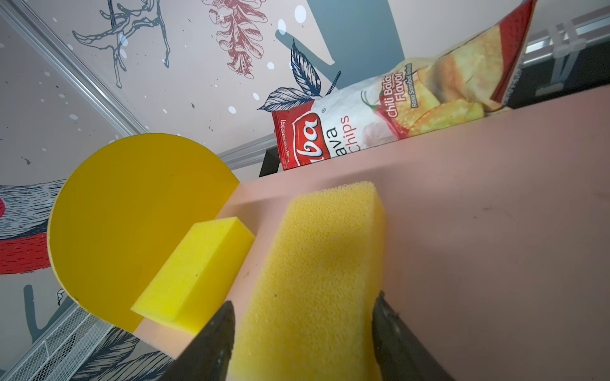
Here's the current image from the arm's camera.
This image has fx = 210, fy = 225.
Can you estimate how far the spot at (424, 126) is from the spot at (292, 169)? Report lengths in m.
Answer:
approx. 0.152 m
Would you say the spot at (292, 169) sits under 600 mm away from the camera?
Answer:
yes
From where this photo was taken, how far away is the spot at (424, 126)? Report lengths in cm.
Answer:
approx. 19.0 cm
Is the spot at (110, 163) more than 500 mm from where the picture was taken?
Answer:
no
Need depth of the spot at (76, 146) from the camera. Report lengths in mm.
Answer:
approx. 488 mm
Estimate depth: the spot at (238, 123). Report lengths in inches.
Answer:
approx. 17.3 in
